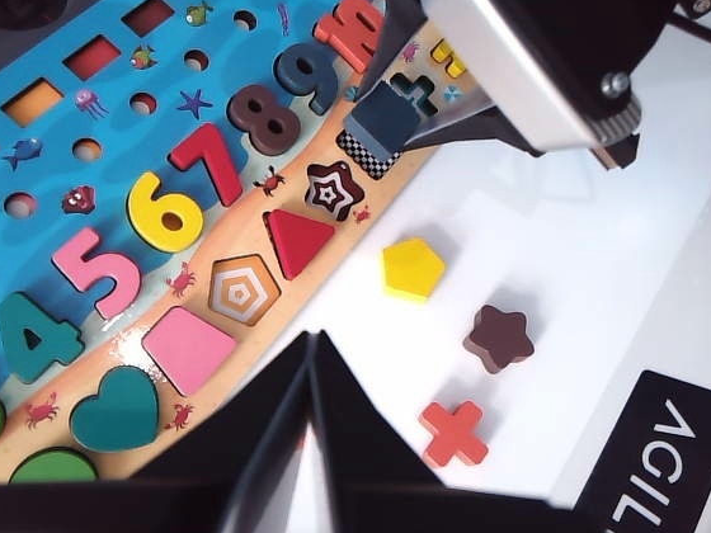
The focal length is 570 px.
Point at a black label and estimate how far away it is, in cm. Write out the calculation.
Location: (646, 489)
Opposite edges: (603, 450), (709, 493)
Apparent span = sqrt((709 - 603)^2 + (493 - 450)^2) = 114 px
Actual span: about 5.5 cm
Distance from the camera = focal length * actual span / apparent span = 570 * 5.5 / 114 = 27.5 cm
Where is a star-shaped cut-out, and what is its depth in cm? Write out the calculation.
Location: (498, 339)
Opposite edges: (477, 313), (522, 359)
Apparent span = sqrt((522 - 477)^2 + (359 - 313)^2) = 64 px
Actual span: about 3.3 cm
Distance from the camera = focal length * actual span / apparent span = 570 * 3.3 / 64 = 29.4 cm
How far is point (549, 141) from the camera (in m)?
0.189
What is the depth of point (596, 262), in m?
0.339
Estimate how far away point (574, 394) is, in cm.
30.3
